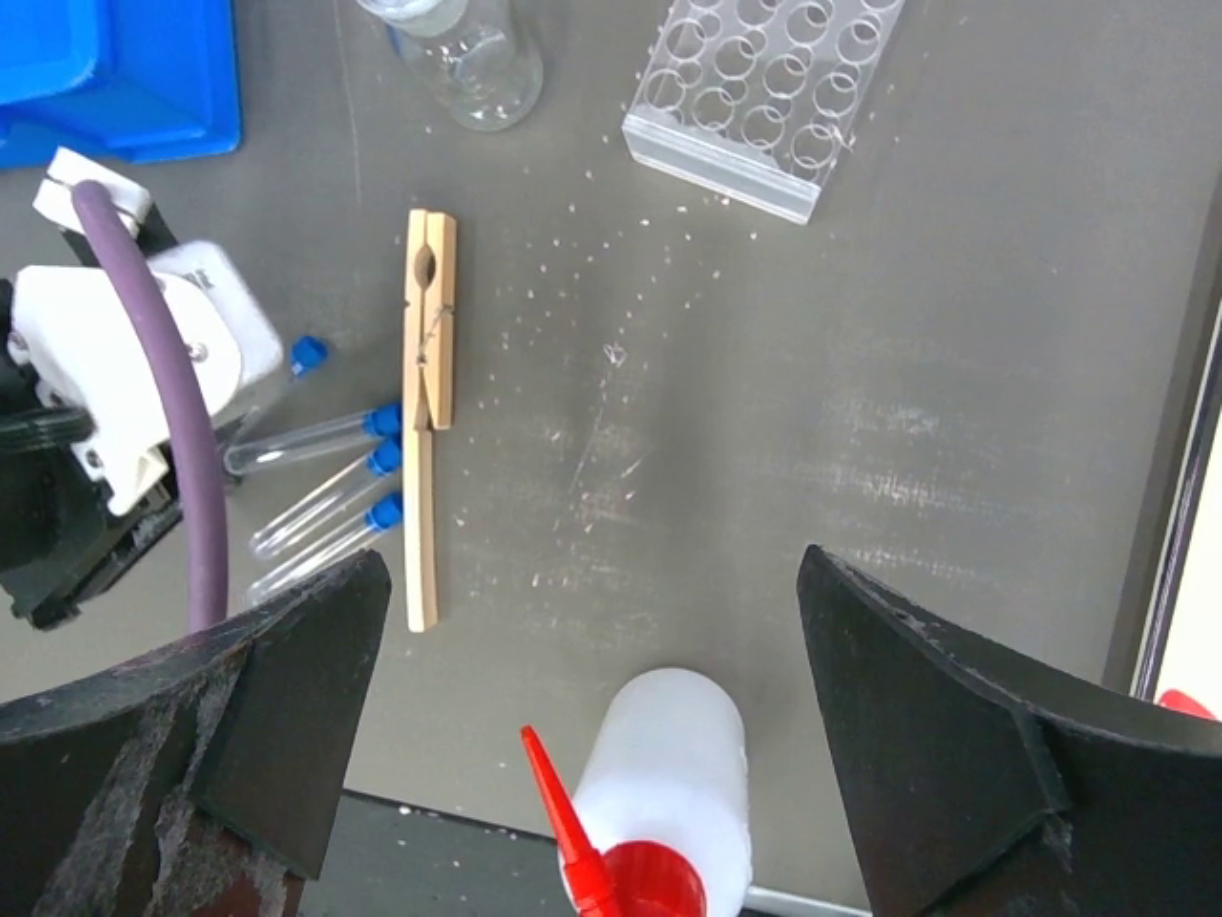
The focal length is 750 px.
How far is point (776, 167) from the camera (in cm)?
26.5
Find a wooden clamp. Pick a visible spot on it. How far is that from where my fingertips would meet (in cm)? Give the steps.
Where the fingertips would meet: pixel (592, 566), depth ≈ 14.9 cm
Wooden clamp: pixel (430, 230), depth ≈ 30.6 cm
Forward = object depth - fingertip depth = 30.6 - 14.9 = 15.7 cm
Right of the fingertips ≈ -7.0 cm
Down from the fingertips ≈ -11.6 cm
Total distance = √(forward² + right² + down²) = √(15.7² + (-7.0)² + (-11.6)²) = 20.7 cm
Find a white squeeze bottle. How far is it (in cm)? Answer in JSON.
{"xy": [652, 831], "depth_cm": 20.8}
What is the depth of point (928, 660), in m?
0.092
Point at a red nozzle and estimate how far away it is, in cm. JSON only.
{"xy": [592, 887], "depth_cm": 18.0}
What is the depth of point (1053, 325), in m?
0.285
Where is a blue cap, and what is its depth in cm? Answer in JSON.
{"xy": [384, 514], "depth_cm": 32.2}
